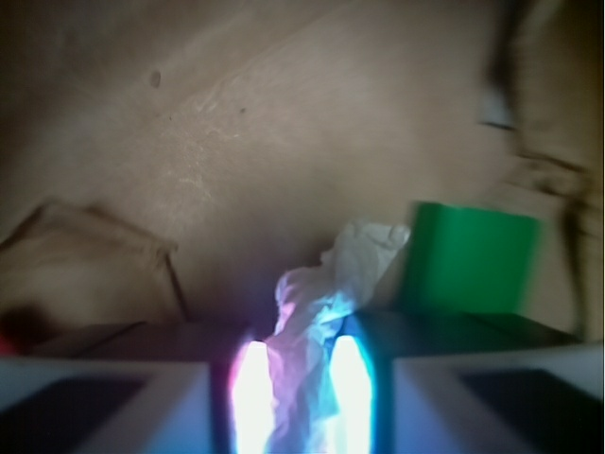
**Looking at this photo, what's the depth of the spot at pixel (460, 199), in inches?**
Roughly 4.0 in.

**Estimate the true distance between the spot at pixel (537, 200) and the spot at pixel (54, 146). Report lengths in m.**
~0.162 m

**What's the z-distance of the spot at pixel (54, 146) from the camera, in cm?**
9.2 cm from the camera.

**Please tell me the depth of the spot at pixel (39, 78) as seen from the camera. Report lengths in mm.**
About 89 mm.

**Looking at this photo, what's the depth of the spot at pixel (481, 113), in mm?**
I'd estimate 100 mm.

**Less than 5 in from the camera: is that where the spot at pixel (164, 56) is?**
Yes

